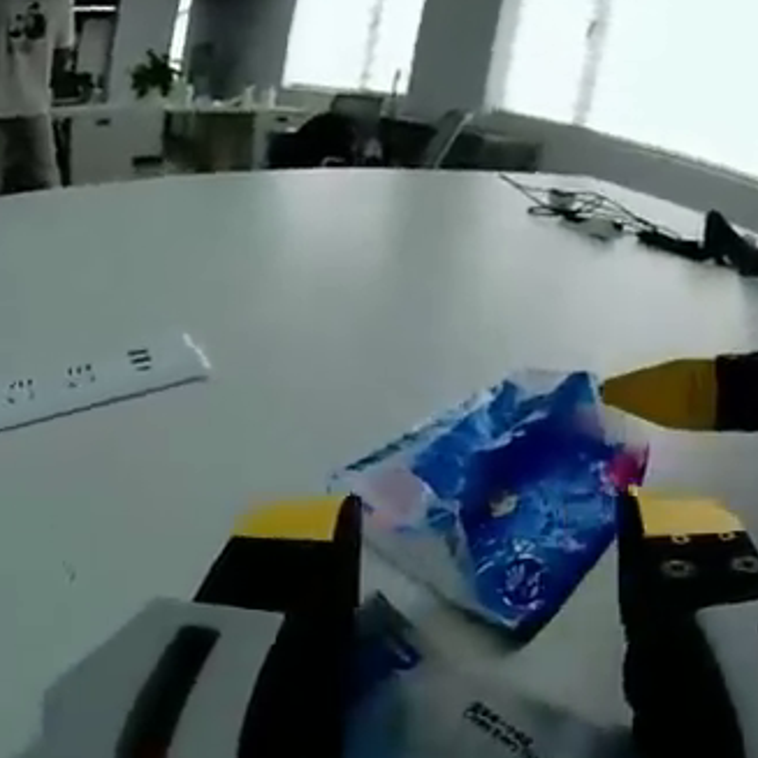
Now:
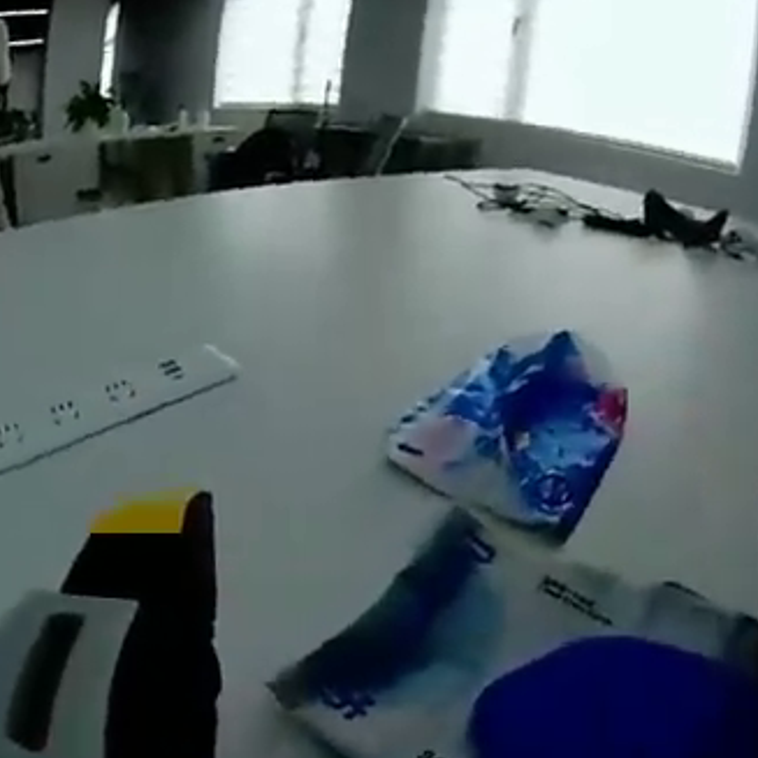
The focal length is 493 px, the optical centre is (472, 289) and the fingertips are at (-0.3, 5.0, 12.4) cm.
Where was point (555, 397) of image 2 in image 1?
[559, 451]
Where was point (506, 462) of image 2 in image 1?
[461, 546]
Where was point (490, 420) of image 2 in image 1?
[453, 488]
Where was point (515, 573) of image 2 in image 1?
[439, 691]
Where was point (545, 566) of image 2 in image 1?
[481, 687]
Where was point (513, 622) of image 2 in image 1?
[419, 751]
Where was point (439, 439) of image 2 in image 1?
[395, 496]
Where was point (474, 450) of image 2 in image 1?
[427, 522]
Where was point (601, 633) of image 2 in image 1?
out of view
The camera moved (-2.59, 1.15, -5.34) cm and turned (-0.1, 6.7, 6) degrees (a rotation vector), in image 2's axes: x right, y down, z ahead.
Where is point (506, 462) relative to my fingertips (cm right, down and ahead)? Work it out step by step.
Same point in image 1: (461, 546)
Lens distortion: too large to triangulate
Depth ≈ 19.9 cm
Right of the camera ≈ 1.4 cm
Down from the camera ≈ 7.3 cm
From the fingertips = (right, down, depth) - fingertips = (1.4, 7.3, 19.9) - (-0.3, 5.0, 12.4) = (1.7, 2.3, 7.5) cm
Between the fingers? no
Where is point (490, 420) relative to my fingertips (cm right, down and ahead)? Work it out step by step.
Same point in image 1: (453, 488)
Lens distortion: small
Without the rotation = (453, 488) rotated by (0.1, -6.7, -6) degrees = (416, 493)
Shift in x = 416 - 490 = -74 px
Pixels from centre = 416 - 472 = -56 px
Depth = (focal length × move right - pixels from centre × move ahead) / shift = (493 × (-2.59) - (-56) × (-5.34)) / (-74) = (-1276.87 - 299.04) / (-74) = -1575.91 / (-74) = 21.3 cm
Right of the camera = (x - centre x) × depth / focal length = (490 - 472) × 21.3 / 493 = 0.8 cm
Down from the camera = (y - centre y) × depth / focal length = (420 - 289) × 21.3 / 493 = 5.7 cm
From the fingertips = (right, down, depth) - fingertips = (0.8, 5.7, 21.3) - (-0.3, 5.0, 12.4) = (1.1, 0.7, 8.9) cm
Between the fingers? no
